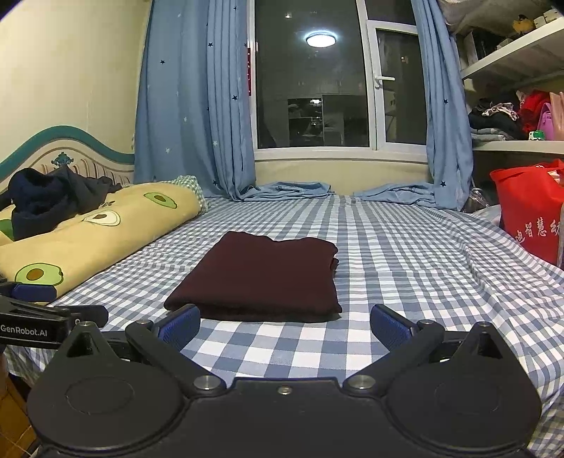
Between the surface at (397, 362) and the surface at (89, 169), the greater distance from the camera belongs to the surface at (89, 169).
Along the camera's viewing axis, the surface at (250, 101) is 1.6 meters out.
The direct distance between the surface at (247, 105) and the surface at (397, 362) works out to 1.7 meters.
The surface at (314, 326) lies at roughly 0.4 meters from the camera.
